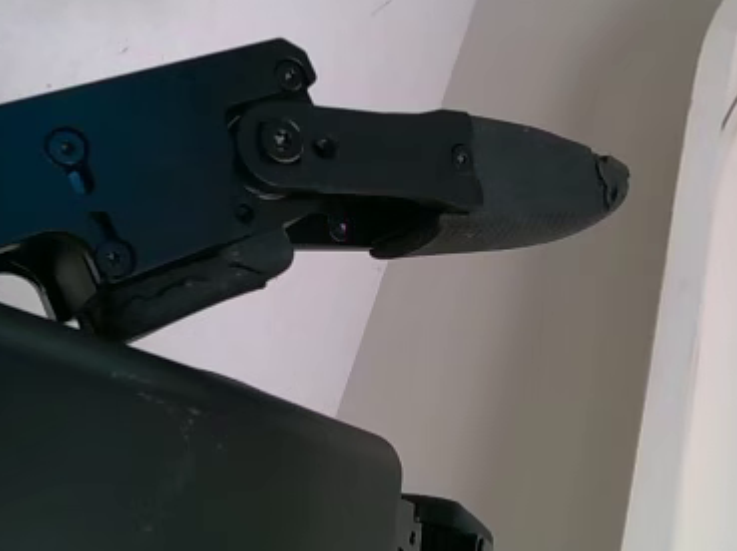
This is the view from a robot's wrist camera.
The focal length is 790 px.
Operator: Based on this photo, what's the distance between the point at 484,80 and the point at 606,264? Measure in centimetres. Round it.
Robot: My estimate is 35 centimetres.
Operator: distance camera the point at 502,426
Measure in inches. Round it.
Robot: It's roughly 39 inches from the lens.
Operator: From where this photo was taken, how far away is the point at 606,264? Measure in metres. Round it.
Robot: Its depth is about 1.04 metres.
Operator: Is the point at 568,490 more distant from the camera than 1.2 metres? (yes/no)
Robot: no
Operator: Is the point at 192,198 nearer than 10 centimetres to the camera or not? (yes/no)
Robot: yes
